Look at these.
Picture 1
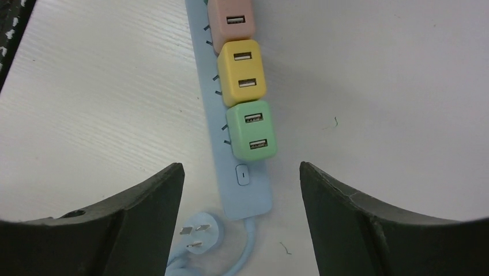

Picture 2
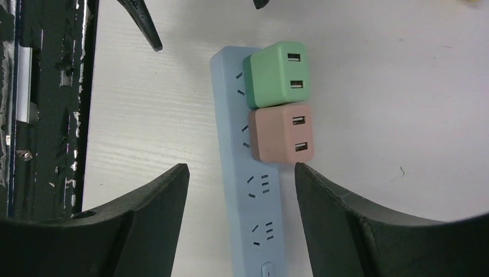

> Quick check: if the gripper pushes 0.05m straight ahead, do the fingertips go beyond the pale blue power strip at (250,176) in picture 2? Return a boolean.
true
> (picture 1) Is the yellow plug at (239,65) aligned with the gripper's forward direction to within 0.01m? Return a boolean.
false
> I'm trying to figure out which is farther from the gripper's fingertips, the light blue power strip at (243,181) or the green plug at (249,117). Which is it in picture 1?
the light blue power strip
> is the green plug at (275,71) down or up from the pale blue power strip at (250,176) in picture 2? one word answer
up
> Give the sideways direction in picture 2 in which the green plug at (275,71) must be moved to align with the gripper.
left
